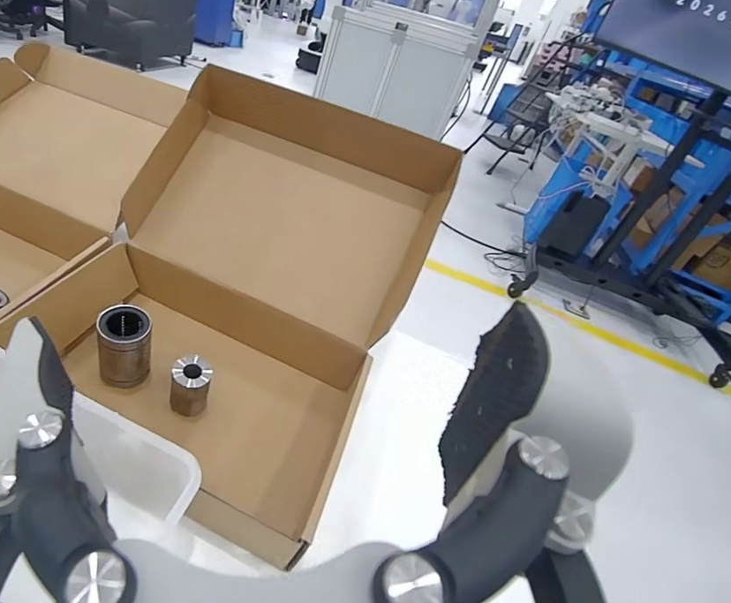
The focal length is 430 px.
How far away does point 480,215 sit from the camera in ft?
9.12

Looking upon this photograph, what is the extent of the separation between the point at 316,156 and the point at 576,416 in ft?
1.56

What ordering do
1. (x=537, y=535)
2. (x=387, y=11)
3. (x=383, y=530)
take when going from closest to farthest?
(x=537, y=535) < (x=383, y=530) < (x=387, y=11)

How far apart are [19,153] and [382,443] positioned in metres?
0.59

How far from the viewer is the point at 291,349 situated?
1.537 ft

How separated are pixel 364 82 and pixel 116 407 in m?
2.86

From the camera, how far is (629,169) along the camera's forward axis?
234.5 centimetres

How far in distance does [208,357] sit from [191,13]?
149.60 inches

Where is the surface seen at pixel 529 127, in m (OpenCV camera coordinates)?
(1.304, -1.417, 3.662)

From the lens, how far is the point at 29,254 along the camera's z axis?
45.7 centimetres

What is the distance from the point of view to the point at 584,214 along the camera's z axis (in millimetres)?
2126

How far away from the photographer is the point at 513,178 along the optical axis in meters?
3.65

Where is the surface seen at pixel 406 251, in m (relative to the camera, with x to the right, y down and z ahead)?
(0.041, -0.057, 0.489)

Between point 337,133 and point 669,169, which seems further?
point 669,169

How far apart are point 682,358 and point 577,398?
8.395ft

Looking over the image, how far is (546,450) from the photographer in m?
0.09

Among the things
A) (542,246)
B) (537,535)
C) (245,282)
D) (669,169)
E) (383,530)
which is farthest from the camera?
(542,246)

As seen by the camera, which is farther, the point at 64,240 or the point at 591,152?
the point at 591,152

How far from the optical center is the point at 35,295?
34.8cm

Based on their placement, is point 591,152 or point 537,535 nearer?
point 537,535

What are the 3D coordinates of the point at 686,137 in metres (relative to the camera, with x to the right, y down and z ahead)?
(1.156, -0.595, 1.685)

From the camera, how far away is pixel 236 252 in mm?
459

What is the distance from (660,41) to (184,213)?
1.74 metres
